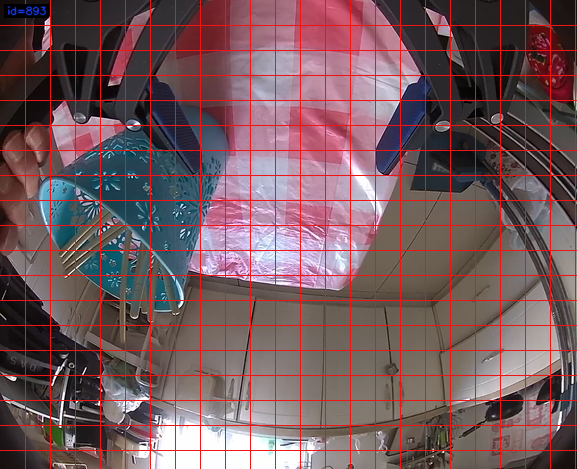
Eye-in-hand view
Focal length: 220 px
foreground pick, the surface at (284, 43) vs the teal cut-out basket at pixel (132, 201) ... the teal cut-out basket at pixel (132, 201)
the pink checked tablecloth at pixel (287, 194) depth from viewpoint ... 0.250 m
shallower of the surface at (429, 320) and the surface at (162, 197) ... the surface at (162, 197)
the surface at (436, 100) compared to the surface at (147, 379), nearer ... the surface at (436, 100)
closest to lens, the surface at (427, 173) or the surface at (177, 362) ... the surface at (427, 173)
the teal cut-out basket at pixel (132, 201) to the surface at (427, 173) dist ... 0.791 m
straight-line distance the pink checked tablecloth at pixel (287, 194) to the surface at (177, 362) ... 1.018 m
